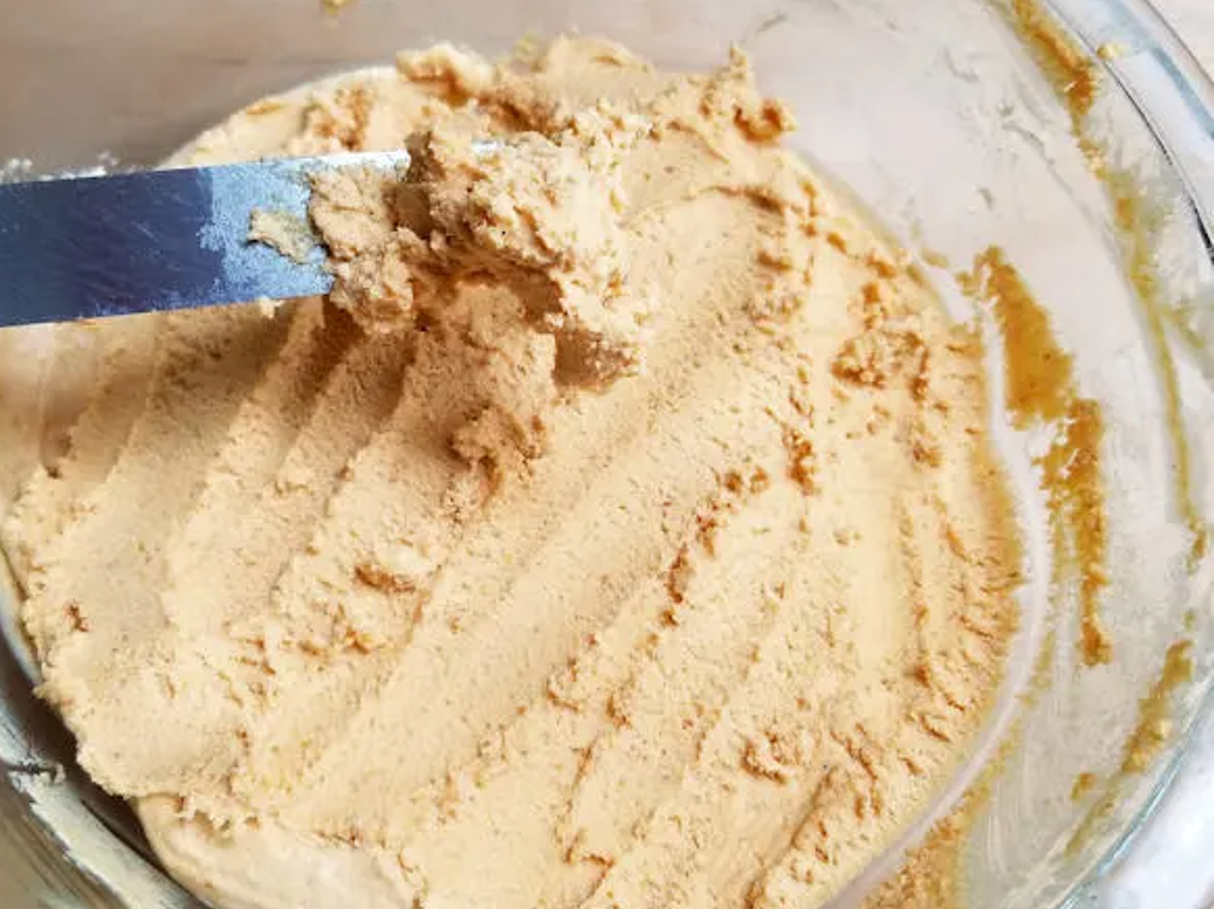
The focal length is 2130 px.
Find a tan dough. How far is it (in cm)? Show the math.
Location: (524, 541)
Endpoints: (23, 607), (1000, 474)
Apparent span = √((1000 - 23)² + (607 - 474)²) = 986 px
Real span ≈ 13.5 cm
Depth = focal length × real span / apparent span = 2130 × 13.5 / 986 = 29.2 cm
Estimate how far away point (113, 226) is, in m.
0.284
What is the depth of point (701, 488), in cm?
29.5
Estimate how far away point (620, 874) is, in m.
0.282
